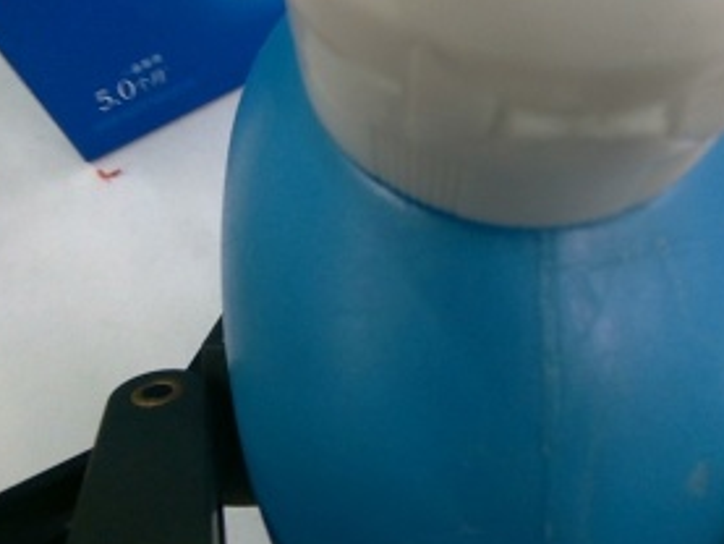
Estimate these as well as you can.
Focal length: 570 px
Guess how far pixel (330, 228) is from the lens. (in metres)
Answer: 0.063
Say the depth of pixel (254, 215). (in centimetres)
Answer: 7.0
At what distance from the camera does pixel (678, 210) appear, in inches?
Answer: 2.4
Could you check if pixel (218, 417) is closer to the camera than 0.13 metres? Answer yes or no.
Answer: yes
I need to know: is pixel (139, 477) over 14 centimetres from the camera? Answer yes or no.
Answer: no
